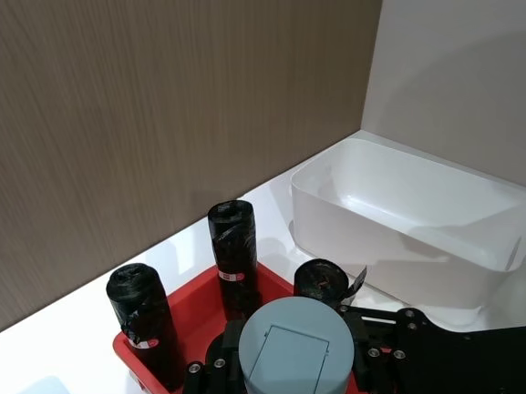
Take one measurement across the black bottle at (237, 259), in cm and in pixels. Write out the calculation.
Physical span ≈ 4.3 cm
Edge pixels: (216, 263), (256, 257)
Span in the image = √((256 − 216)² + (263 − 257)²) = 40 px
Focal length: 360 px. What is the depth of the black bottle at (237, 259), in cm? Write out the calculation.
Depth = focal length × physical span / span in the image = 360 × 4.3 / 40 = 38.7 cm
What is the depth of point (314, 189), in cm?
58.0
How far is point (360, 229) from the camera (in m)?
0.447
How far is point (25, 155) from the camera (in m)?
0.372
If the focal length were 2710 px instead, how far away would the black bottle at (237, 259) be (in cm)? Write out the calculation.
Depth = focal length × physical span / span in the image = 2710 × 4.3 / 40 = 291.3 cm
